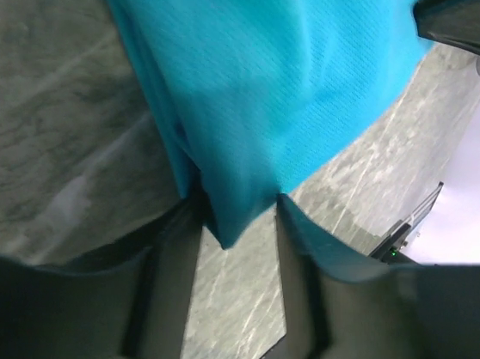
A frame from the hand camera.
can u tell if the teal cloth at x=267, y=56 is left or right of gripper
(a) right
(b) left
a

